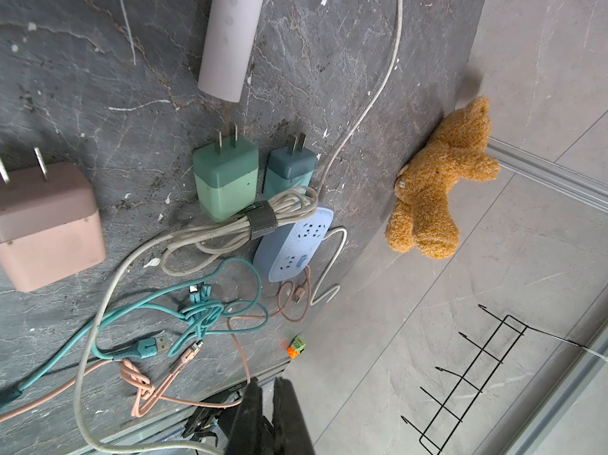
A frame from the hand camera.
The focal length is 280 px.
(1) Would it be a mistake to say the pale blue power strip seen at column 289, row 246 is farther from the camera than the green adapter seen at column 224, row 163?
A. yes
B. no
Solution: B.
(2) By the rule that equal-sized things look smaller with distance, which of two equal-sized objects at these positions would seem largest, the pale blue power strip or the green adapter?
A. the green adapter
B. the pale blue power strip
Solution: A.
